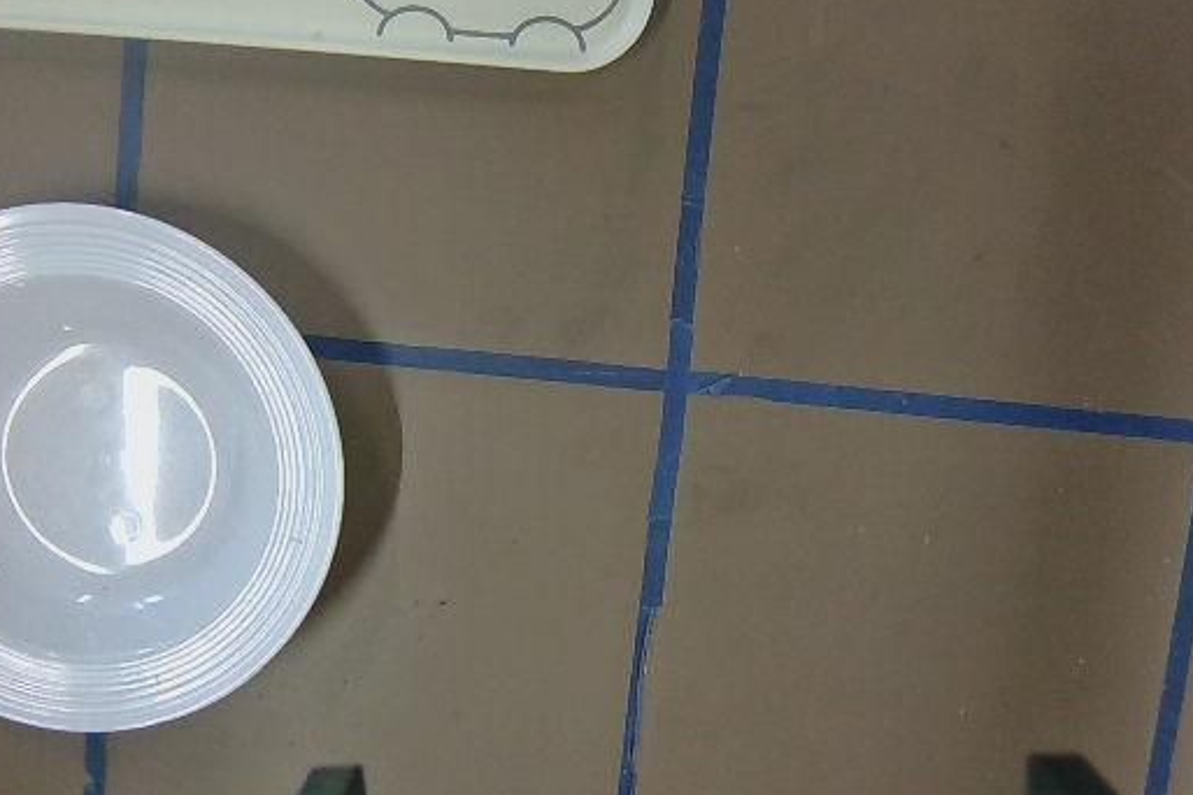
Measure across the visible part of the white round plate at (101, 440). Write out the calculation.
Physical span ~ 22.2 cm
Opposite edges: (101, 208), (101, 731)
Span in pixels = 731 - 208 = 523 px
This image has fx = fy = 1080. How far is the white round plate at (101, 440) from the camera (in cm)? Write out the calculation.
Distance from the camera = focal length * physical span / span in pixels = 1080 * 22.2 / 523 = 45.8 cm
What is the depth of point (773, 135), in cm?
46.3
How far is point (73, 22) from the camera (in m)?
0.457
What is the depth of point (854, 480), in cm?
47.8
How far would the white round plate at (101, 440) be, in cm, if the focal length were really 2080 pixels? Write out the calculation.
Distance from the camera = focal length * physical span / span in pixels = 2080 * 22.2 / 523 = 88.3 cm
